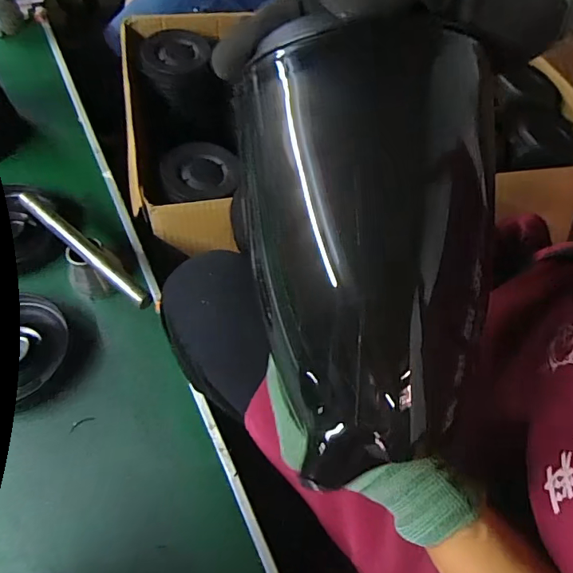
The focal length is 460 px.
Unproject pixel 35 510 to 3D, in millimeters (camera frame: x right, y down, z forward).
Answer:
(-220, 197, 407)

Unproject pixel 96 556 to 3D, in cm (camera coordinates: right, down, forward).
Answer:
(-15.9, 22.7, 38.9)

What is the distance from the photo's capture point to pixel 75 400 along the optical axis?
1.538 ft

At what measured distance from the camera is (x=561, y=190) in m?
0.720

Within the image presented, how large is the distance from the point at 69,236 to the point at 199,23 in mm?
500

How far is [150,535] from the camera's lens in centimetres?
41.2

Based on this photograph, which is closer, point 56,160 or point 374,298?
point 374,298

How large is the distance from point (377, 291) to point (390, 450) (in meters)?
0.116

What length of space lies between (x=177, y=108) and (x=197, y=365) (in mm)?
496

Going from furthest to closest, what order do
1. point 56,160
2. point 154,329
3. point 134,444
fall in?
1. point 56,160
2. point 154,329
3. point 134,444

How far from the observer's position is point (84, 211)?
1.958 feet

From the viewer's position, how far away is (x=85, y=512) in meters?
0.414

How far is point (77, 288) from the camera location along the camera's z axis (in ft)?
1.724

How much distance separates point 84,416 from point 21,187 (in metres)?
0.307

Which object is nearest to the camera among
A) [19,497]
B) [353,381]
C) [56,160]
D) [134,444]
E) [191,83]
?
[353,381]

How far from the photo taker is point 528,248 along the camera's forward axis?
477 millimetres

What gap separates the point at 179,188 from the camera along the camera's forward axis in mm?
615

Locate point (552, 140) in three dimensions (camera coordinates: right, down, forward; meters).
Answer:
(0.413, -0.226, 0.719)

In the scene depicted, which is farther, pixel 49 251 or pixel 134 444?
pixel 49 251

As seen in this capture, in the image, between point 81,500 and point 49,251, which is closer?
point 81,500

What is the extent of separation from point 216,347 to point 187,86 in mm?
483

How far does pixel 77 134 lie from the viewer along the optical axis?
2.239 ft

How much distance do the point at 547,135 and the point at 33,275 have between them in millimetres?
756
